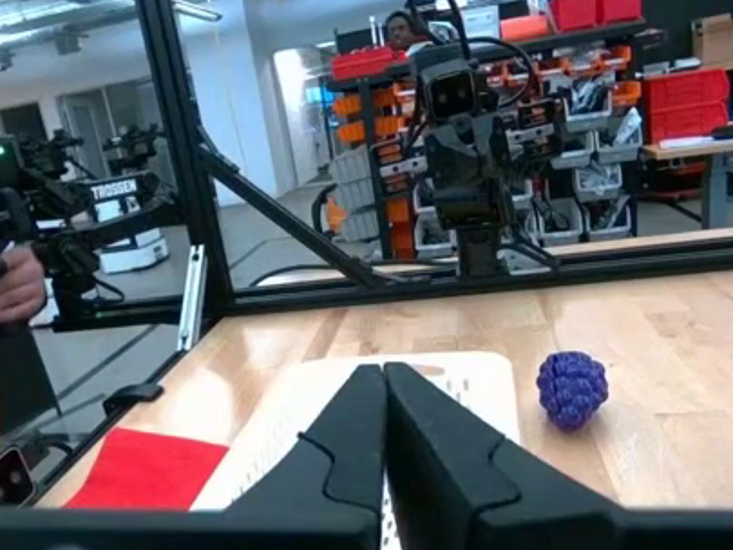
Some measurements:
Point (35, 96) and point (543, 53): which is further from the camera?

point (35, 96)

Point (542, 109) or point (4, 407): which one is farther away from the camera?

point (4, 407)

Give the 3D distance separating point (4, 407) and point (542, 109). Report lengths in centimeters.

roughly 247 centimeters

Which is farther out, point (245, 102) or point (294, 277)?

point (245, 102)

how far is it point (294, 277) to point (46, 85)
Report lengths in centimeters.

roughly 476 centimeters

